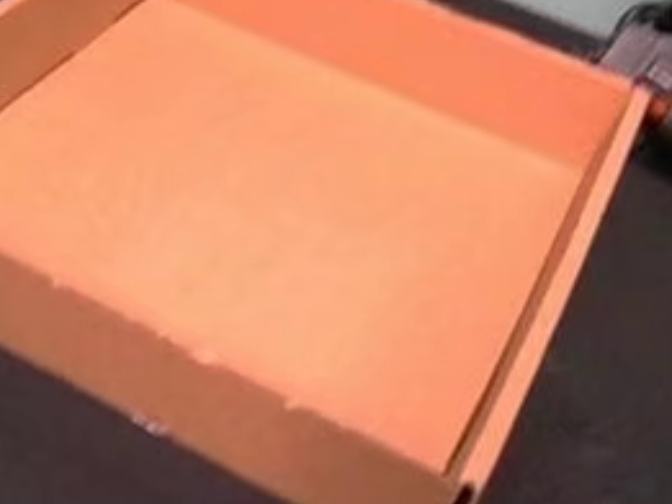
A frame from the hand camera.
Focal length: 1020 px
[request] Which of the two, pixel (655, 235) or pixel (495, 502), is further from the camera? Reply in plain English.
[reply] The more distant is pixel (655, 235).
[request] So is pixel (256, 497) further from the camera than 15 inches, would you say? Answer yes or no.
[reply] no
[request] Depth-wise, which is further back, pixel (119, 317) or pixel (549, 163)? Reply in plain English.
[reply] Pixel (549, 163) is the farther one.
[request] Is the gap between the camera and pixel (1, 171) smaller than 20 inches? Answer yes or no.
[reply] yes
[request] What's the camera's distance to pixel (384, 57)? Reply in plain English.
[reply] Looks like 16.0 inches.
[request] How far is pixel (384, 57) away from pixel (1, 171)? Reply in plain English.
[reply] approx 6.2 inches
